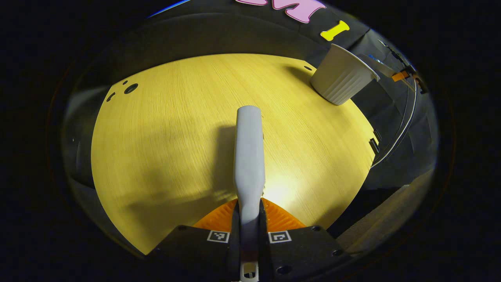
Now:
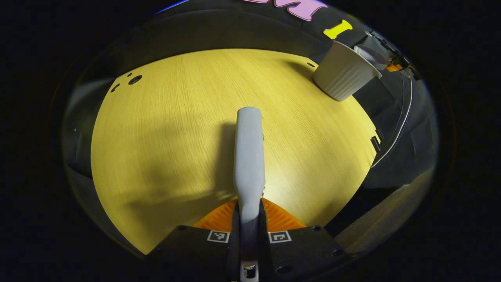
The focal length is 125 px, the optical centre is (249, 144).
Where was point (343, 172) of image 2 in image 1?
[341, 176]
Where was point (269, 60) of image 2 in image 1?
[267, 64]
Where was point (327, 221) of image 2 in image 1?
[329, 223]
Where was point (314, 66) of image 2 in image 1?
[312, 70]
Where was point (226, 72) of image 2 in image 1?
[224, 78]
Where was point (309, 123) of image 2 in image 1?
[307, 128]
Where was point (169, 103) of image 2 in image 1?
[168, 110]
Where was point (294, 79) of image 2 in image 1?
[292, 83]
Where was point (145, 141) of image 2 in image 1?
[145, 148]
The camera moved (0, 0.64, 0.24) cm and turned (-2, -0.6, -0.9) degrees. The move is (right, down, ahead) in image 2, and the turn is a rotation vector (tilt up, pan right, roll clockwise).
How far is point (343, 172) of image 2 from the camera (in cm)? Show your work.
In image 1: (341, 176)
Lens distortion: too large to triangulate
Depth ≈ 26.0 cm
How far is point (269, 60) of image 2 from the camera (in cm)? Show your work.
In image 1: (267, 64)
Lens distortion: too large to triangulate
Depth ≈ 40.7 cm
